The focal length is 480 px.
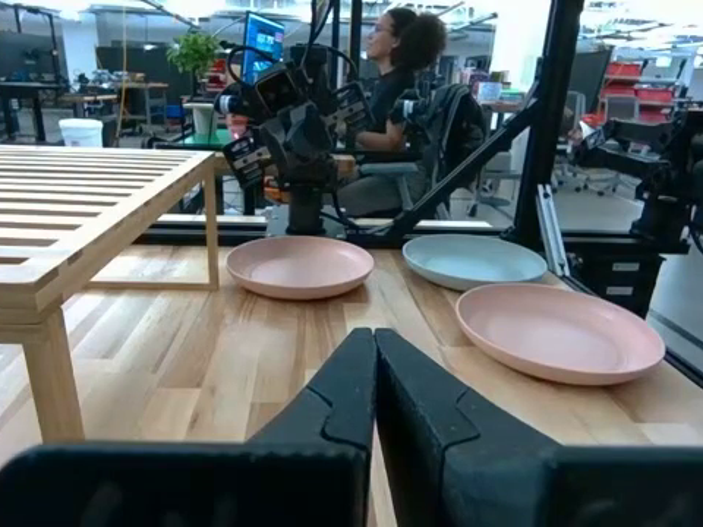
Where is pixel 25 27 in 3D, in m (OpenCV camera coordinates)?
(-2.987, -2.168, 4.200)

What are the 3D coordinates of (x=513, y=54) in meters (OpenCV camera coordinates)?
(1.405, -1.816, 4.167)

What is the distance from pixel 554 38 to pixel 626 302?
470 mm

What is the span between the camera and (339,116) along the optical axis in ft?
1.970

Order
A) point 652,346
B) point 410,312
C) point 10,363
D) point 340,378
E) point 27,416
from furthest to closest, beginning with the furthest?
point 410,312 > point 652,346 > point 10,363 > point 27,416 > point 340,378

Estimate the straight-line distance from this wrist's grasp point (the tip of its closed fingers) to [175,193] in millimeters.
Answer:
319

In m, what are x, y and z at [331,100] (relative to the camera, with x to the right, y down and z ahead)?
(-0.025, -0.202, 0.587)

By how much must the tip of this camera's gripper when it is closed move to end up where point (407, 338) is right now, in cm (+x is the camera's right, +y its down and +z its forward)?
(5.3, 6.0, 39.6)

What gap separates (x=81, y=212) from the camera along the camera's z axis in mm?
282

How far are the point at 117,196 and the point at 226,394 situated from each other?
0.597 feet

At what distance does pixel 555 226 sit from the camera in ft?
2.521

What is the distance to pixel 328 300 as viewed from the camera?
584 mm

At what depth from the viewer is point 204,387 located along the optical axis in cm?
40.3

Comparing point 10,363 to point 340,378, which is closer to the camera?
point 340,378

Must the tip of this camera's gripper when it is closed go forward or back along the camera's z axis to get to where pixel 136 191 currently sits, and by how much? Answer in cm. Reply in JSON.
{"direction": "forward", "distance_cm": 23.2}

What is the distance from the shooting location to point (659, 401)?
0.420m

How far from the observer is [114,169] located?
0.416 metres

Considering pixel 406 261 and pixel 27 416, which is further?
pixel 406 261

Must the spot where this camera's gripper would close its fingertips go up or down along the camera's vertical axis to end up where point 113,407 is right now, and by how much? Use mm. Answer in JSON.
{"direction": "down", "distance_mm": 96}

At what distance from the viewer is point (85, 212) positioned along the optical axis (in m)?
0.283

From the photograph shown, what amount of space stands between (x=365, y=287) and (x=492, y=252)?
0.244 meters

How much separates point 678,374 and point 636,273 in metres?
0.432

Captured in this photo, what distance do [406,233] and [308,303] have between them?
276 mm

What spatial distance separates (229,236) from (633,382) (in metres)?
0.585

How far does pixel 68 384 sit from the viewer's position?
213mm

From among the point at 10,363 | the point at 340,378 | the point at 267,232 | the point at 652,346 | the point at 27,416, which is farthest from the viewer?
the point at 267,232
